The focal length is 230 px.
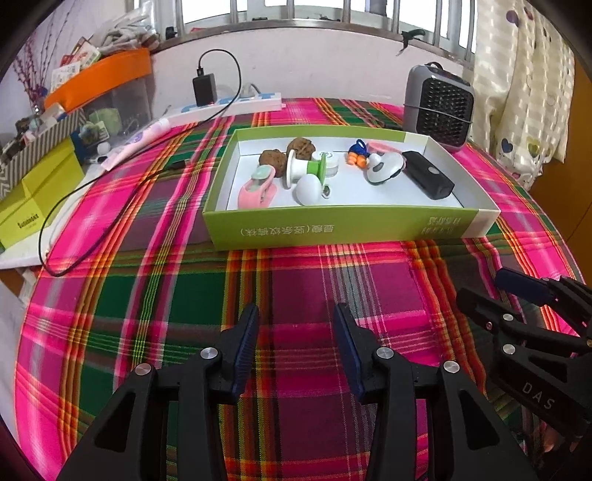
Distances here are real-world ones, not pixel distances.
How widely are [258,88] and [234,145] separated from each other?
398 millimetres

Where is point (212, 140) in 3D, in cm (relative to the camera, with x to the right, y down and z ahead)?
(-12.1, -16.1, 28.7)

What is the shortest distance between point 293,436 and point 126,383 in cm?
7.9

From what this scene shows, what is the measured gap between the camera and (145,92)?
374mm

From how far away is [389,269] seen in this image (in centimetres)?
14.6

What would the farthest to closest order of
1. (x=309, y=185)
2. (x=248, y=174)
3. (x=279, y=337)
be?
1. (x=248, y=174)
2. (x=309, y=185)
3. (x=279, y=337)

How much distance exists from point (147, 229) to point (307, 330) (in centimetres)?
16.3

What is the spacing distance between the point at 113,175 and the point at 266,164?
255 millimetres

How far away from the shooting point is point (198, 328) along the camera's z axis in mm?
121

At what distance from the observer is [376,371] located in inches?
2.79

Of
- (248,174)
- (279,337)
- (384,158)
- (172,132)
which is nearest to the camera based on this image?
(279,337)

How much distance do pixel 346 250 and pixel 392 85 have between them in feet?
1.96

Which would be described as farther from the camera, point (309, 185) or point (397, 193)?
point (397, 193)

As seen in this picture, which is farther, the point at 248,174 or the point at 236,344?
the point at 248,174

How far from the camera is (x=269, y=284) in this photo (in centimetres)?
14.0

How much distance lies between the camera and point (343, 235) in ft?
0.50

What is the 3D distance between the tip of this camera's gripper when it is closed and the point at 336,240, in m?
0.06

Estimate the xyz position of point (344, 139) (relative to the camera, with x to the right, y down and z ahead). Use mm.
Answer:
(55, -129, 235)

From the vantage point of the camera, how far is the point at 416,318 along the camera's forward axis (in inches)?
4.83

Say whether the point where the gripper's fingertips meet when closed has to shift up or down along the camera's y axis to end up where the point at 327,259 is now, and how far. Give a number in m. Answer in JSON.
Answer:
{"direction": "up", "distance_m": 0.030}

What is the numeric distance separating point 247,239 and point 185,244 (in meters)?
0.06

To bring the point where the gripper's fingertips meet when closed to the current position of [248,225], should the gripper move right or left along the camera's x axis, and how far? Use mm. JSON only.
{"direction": "left", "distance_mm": 30}

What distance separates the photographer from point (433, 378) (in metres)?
0.06

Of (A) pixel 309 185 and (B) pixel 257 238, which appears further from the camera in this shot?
(A) pixel 309 185

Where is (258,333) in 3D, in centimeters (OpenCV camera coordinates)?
(-1.9, 4.1, 10.9)

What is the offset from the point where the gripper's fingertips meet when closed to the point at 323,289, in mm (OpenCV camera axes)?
(17, -12, 7)

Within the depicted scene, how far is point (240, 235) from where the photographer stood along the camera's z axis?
0.14m
